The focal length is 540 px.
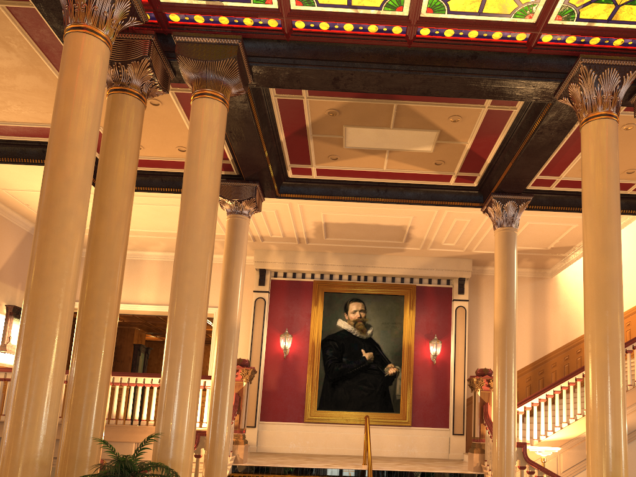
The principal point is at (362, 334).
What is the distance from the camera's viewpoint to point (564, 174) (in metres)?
8.34

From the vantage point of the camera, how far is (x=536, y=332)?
13535mm

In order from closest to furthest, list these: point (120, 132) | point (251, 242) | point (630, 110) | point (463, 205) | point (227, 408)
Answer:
point (120, 132) → point (630, 110) → point (227, 408) → point (463, 205) → point (251, 242)

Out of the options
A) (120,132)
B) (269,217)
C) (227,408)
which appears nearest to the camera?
(120,132)

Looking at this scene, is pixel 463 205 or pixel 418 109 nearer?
pixel 418 109

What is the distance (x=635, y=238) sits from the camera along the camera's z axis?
14019 mm

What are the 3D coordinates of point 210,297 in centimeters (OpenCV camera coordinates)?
(-373, -93, 1342)

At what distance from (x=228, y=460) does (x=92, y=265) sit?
4688mm

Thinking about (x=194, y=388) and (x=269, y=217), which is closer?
(x=194, y=388)

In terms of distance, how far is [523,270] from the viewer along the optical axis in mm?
13755

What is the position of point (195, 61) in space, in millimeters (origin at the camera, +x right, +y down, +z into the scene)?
(-1619, -2629, 5190)

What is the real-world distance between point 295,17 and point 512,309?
5062 millimetres

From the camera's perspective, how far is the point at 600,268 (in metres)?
5.12

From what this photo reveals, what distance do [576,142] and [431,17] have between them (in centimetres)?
321

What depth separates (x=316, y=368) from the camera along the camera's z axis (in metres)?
12.9

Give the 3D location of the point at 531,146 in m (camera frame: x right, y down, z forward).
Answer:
(2.19, -2.45, 7.01)

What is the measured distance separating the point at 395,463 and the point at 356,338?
144 inches

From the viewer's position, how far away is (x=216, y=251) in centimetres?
1326

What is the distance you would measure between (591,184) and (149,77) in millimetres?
4500

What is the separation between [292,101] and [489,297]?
8.27 metres

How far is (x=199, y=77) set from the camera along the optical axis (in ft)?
17.3

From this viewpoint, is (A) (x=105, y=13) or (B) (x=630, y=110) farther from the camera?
(B) (x=630, y=110)

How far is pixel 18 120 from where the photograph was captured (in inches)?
292
